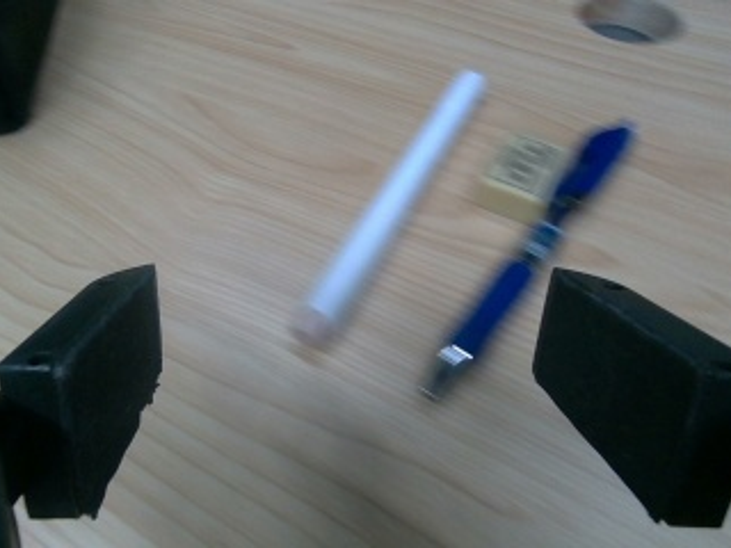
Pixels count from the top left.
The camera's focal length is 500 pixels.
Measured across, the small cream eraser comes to 2.2 centimeters.
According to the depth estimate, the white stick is 15.2 centimeters from the camera.
